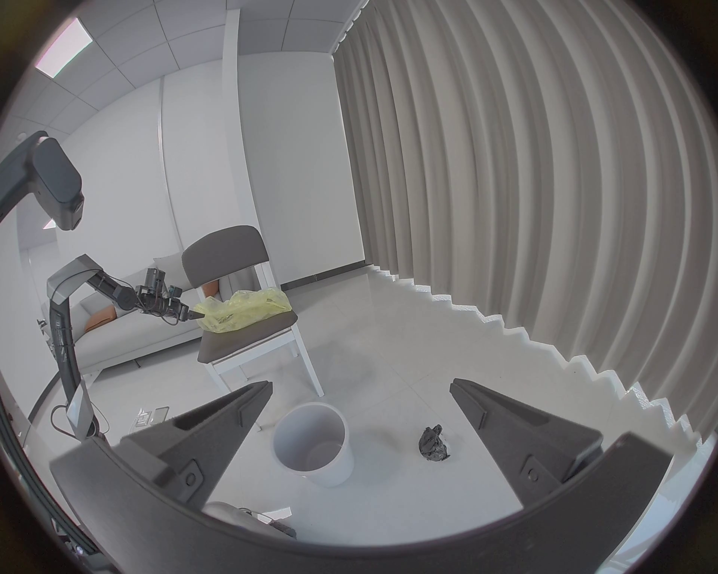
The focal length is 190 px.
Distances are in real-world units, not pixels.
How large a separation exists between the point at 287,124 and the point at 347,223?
135.1 cm

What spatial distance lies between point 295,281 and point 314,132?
1744 mm

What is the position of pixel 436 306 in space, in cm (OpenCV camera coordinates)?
(58.7, 14.2, 139.4)

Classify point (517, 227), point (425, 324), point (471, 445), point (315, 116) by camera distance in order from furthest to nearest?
point (315, 116) → point (425, 324) → point (517, 227) → point (471, 445)

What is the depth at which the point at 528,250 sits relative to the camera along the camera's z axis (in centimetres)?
76.9

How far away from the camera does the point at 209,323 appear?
1.917 ft

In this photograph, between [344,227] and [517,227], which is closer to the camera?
[517,227]

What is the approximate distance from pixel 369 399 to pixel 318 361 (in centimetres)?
39.9

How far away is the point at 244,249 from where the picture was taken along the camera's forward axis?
2.718ft

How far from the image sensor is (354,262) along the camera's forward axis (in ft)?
8.245

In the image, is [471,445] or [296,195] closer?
[471,445]

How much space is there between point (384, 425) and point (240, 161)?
1.753 m

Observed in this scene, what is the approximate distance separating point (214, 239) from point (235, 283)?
617 millimetres

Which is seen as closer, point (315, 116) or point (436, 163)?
point (436, 163)

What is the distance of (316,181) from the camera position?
1.991 meters

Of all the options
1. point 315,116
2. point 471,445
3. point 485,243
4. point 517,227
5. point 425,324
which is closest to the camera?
point 471,445

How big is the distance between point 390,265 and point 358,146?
1344 mm

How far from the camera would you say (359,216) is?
2.319 meters

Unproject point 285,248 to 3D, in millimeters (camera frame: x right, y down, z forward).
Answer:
(-831, -442, 2069)

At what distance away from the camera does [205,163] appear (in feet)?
4.501

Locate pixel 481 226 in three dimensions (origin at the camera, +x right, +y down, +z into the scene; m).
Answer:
(0.737, -0.371, 1.020)

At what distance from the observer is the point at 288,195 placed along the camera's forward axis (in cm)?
191.1

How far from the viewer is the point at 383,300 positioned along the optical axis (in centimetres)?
164.3
